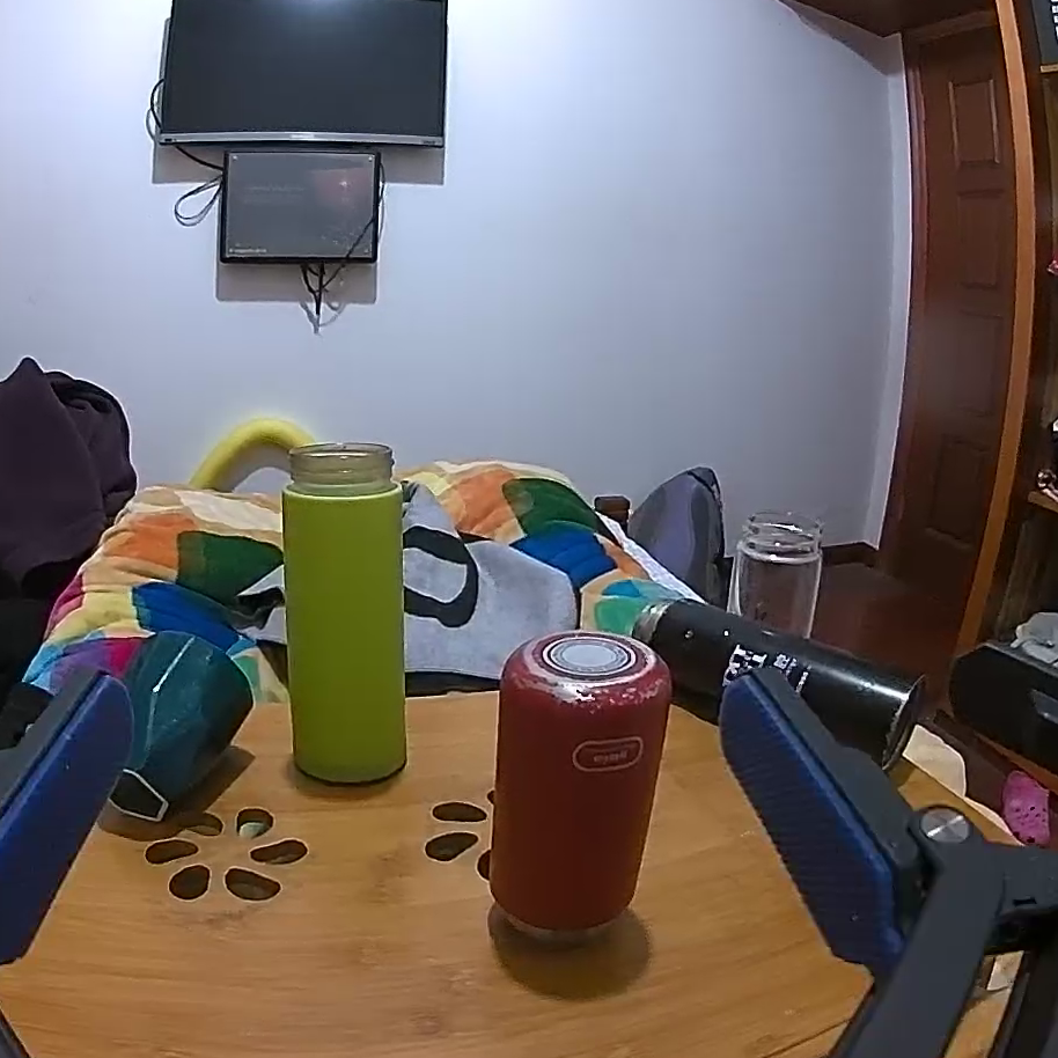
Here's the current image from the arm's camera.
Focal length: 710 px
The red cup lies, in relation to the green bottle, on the right side of it in the image.
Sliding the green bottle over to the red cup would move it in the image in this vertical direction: down.
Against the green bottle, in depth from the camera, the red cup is closer.
